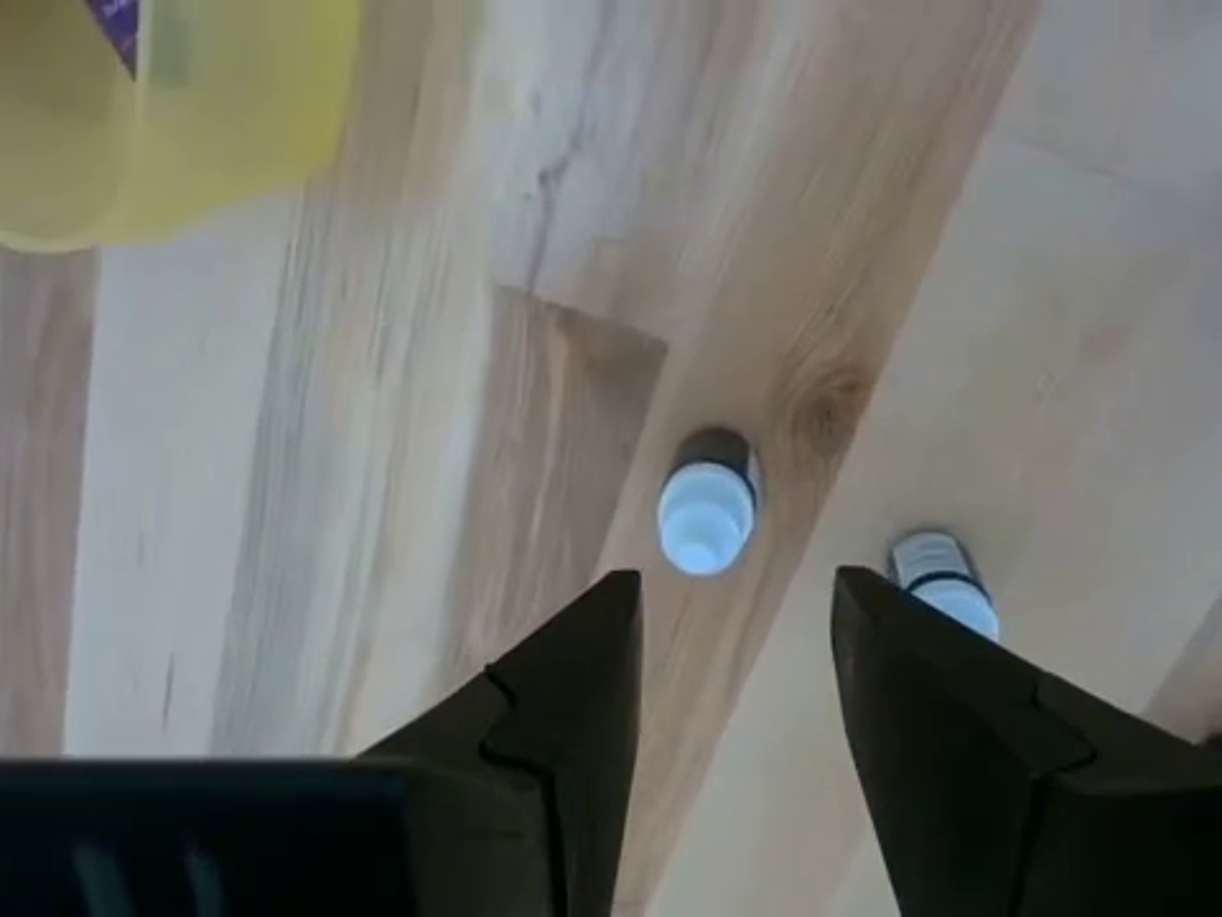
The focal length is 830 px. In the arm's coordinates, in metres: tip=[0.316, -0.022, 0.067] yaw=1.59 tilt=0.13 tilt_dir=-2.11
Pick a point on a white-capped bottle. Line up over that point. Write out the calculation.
White-capped bottle: at (709, 505)
Spot straight below the gripper: (750, 495)
Offset right in the picture ≈ -0.008 m
Offset up in the picture ≈ -0.001 m
Picture right, in the arm's axes = (cos(yaw), sin(yaw)) = (cos(1.59), sin(1.59)) = (-0.019, 1.000)
Picture up, in the arm's axes = (-sin(yaw), cos(yaw)) = (-1.000, -0.019)
Move = offset right × picture right + offset up × picture up = -0.008 × (-0.019, 1.000) + (-0.001) × (-1.000, -0.019) = (0.001, -0.008) m
New position = tip + move = (0.316, -0.022) + (0.001, -0.008) = (0.317, -0.030) m
Length of the move = √(0.001² + (-0.008)²) = 0.008 m
Lined up already (within 0.02 m)? 0.008 < 0.02, so yes
